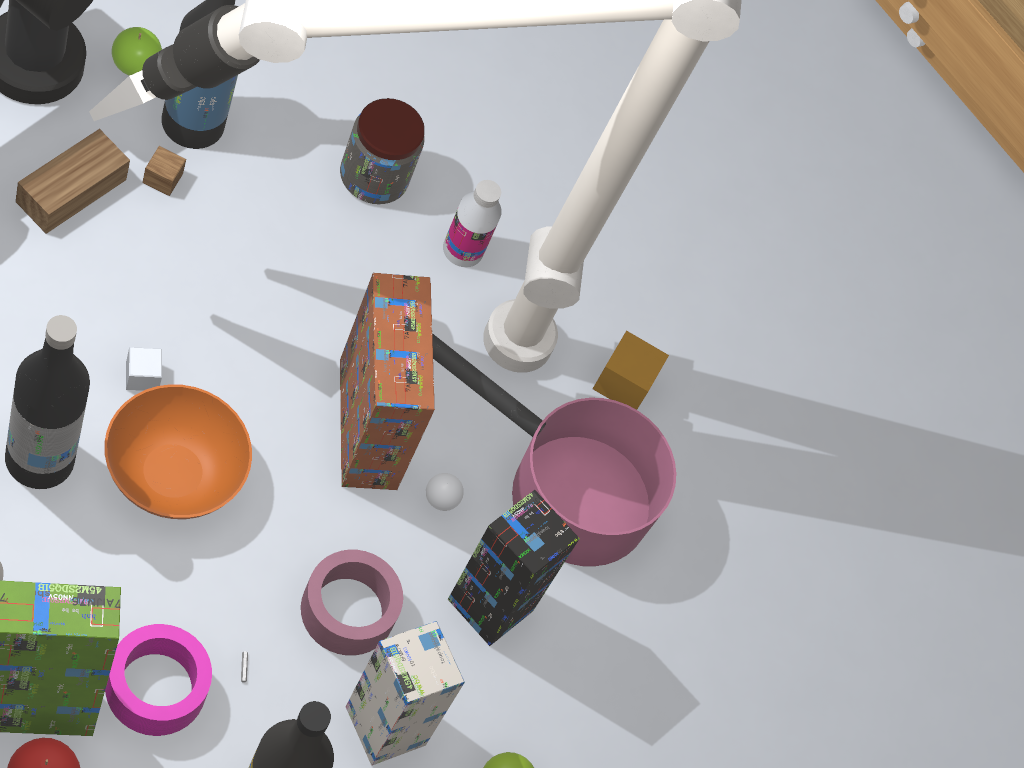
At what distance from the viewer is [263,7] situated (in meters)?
2.373

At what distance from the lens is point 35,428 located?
262.0cm

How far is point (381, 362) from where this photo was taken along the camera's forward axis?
105.54 inches

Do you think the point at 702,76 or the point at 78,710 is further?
the point at 702,76

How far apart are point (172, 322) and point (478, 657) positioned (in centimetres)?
52.2

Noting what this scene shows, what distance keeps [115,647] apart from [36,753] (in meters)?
0.203

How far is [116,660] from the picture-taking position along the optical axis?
2627 millimetres

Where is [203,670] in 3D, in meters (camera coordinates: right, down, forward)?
(-0.324, 0.301, 2.644)

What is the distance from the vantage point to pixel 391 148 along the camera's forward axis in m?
2.921

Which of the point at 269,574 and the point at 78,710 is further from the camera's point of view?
the point at 269,574

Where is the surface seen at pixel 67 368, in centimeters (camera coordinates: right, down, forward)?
(-45.1, -1.6, 255.6)

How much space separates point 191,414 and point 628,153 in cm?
59.6

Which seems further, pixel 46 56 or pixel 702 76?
pixel 702 76

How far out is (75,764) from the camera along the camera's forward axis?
2.558 meters

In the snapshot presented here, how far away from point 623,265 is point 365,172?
341 millimetres

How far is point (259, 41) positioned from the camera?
2.391 m

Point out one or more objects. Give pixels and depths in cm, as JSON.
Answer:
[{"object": "block", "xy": [630, 371], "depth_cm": 292.4}]

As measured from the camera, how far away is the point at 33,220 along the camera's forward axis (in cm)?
289.5
